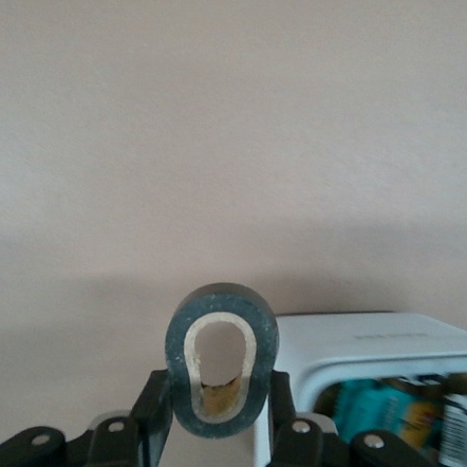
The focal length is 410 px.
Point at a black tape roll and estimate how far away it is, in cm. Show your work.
Pixel: (235, 303)
Opposite edges: (221, 283), (221, 436)
Span in pixels = 436 - 283 = 153 px
Real span ≈ 5.9 cm
Distance from the camera = focal length · real span / span in pixels = 410 · 5.9 / 153 = 15.8 cm
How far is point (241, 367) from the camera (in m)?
0.319
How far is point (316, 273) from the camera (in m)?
0.321
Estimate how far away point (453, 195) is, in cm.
33.3
